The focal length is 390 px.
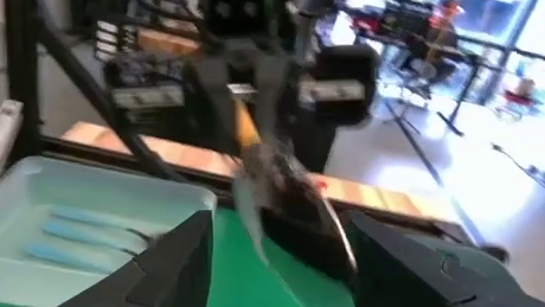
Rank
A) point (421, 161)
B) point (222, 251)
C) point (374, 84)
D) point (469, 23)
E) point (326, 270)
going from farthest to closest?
point (469, 23), point (421, 161), point (222, 251), point (374, 84), point (326, 270)

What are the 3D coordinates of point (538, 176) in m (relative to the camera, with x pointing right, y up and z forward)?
(2.330, -0.200, 3.494)

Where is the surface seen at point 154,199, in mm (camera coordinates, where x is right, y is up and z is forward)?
(-161, -63, 515)

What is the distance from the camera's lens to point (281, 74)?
0.242m

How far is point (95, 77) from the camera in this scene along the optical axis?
526 mm

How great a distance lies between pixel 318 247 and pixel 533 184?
3.941 meters

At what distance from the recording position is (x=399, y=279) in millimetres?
76

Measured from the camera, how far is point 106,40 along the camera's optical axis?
1.603 meters

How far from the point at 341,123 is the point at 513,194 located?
3337mm

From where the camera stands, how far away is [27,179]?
0.476 m

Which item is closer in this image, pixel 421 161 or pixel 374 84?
pixel 374 84

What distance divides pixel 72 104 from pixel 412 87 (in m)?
3.206

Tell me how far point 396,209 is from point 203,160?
1.216ft

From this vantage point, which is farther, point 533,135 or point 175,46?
point 533,135

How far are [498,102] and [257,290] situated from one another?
4528 mm

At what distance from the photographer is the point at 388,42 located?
3838 mm

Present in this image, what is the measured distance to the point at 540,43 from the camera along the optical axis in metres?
4.045

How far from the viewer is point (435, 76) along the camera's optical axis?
405.3 centimetres

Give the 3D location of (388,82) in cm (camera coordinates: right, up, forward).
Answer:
(117.3, 72.5, 402.9)

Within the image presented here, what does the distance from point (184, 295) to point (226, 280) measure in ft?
1.386

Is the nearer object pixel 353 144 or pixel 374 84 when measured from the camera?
pixel 374 84

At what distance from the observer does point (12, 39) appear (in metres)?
0.486

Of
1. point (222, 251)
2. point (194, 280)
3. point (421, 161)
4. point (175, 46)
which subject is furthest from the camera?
point (421, 161)
